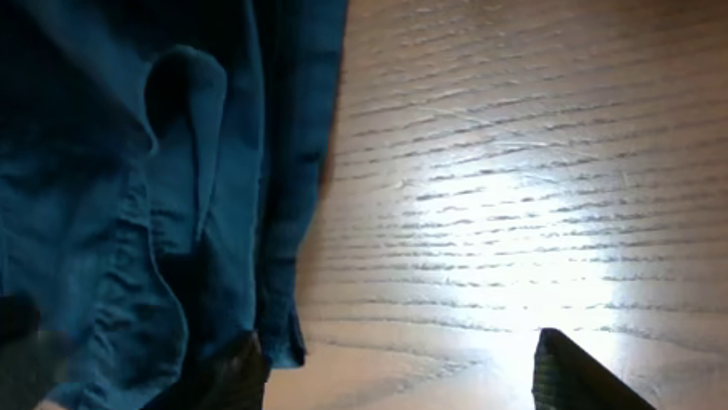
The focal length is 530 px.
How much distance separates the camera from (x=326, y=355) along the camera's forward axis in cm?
23.1

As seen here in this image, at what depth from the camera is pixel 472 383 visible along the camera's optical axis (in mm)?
209

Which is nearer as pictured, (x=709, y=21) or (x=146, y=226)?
(x=709, y=21)

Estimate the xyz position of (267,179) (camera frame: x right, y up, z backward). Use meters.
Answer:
(-0.034, 0.009, -0.191)

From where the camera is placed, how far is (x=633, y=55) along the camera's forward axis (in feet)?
0.45

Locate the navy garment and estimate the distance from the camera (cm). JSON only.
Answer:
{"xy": [47, 134], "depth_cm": 21.3}

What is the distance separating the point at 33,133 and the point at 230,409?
0.593ft

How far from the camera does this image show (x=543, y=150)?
0.521ft

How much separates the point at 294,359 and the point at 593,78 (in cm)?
16.4

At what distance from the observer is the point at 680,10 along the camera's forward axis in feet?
0.42

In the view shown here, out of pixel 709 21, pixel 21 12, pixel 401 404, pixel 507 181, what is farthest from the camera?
pixel 401 404

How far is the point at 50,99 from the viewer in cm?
20.8

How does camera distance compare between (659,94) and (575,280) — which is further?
(575,280)

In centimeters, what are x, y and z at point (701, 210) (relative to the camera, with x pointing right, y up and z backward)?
(10.1, -0.2, -14.9)

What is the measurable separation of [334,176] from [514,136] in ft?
0.21

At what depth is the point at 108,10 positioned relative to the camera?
0.591 feet

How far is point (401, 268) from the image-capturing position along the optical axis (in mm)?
197

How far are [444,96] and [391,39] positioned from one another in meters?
0.02
